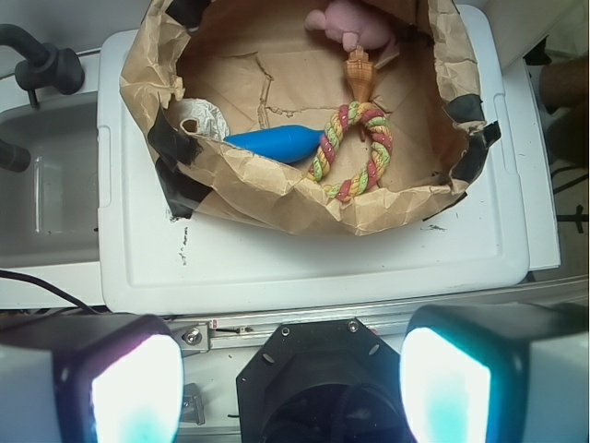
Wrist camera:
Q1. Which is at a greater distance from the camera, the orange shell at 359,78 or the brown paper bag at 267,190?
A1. orange shell

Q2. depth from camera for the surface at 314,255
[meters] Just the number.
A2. 0.29

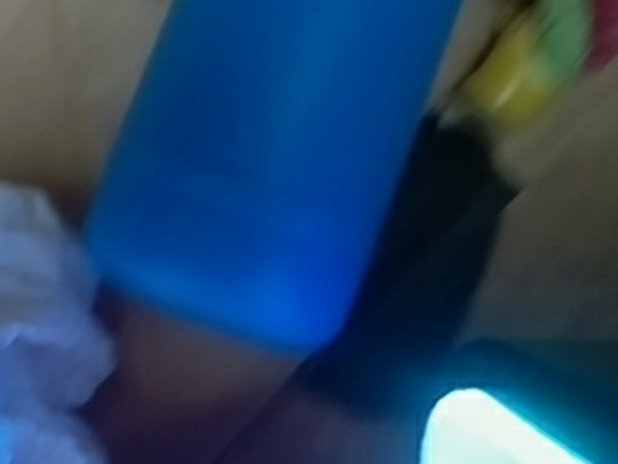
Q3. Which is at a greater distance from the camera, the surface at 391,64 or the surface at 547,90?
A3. surface at 547,90

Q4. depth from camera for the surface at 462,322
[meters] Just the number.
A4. 0.13

